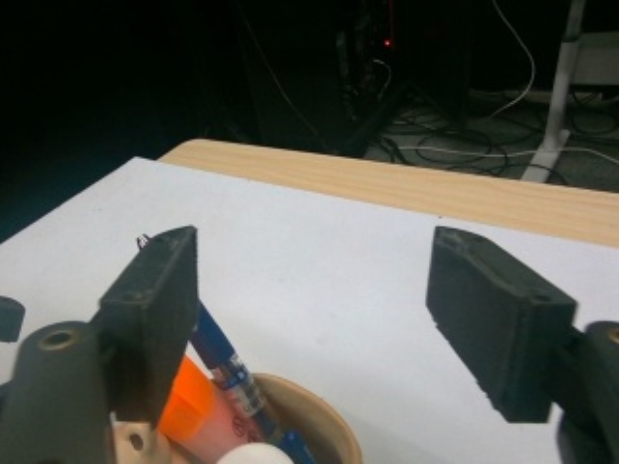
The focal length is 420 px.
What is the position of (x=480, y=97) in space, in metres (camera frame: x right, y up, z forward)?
(0.719, 0.569, 1.832)

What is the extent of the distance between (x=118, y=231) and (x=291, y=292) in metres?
0.207

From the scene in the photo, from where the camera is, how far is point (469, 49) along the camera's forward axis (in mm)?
1324

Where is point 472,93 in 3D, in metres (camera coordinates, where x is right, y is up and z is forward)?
(0.685, 0.584, 1.826)

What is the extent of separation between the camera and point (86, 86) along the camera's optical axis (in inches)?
42.87

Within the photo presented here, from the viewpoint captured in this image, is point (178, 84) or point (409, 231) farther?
point (178, 84)

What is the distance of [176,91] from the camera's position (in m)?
1.380

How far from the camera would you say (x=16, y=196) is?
0.976 m

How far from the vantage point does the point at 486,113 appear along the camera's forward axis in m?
1.740

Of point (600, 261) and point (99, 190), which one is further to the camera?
point (99, 190)

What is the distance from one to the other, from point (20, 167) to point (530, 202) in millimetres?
1089

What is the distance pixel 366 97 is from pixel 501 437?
164.7cm

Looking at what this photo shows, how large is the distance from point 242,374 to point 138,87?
1293mm

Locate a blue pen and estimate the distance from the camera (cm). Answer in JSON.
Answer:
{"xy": [229, 366], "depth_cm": 14.7}

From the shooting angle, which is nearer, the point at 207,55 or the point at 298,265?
the point at 298,265

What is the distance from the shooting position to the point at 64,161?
1073 mm

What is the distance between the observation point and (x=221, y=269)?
32.9 centimetres

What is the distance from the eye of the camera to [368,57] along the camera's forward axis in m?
1.691
